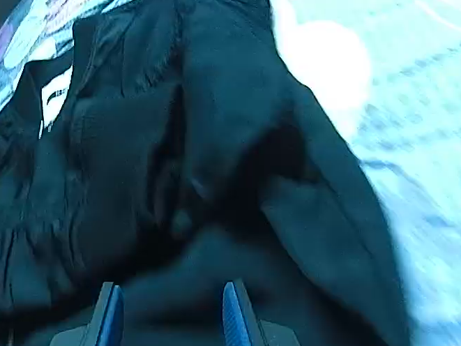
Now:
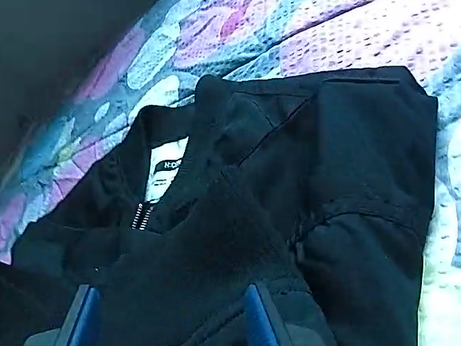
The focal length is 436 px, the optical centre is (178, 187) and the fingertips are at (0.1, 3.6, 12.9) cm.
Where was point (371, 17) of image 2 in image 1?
out of view
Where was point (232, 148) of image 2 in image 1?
[112, 46]
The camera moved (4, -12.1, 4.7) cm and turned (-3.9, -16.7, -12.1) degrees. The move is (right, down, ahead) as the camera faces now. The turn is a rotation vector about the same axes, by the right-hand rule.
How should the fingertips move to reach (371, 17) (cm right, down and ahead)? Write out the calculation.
In image 1: out of view, so can't triangulate
Depth ~ 27.5 cm
Right of the camera ~ 14.0 cm
Down from the camera ~ -12.3 cm
Offset = (right, down, depth) - fingertips = (14.0, -12.3, 27.5) - (0.1, 3.6, 12.9) = (13.9, -15.9, 14.6) cm
Is that point where the fingertips would close? no
